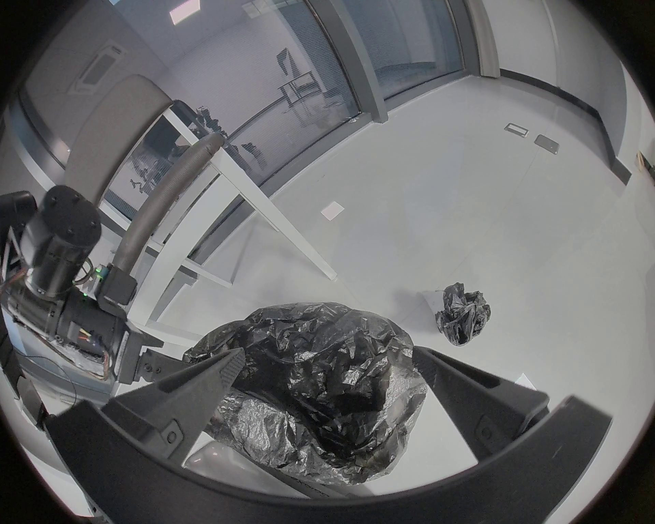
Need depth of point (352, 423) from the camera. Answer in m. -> 0.153 m.
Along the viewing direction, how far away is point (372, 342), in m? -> 0.171 m.
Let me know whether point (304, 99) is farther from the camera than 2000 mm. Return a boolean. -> False
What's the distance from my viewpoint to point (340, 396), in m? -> 0.170 m.
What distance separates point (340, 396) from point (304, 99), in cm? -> 117.2 cm.
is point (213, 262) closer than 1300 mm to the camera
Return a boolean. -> True
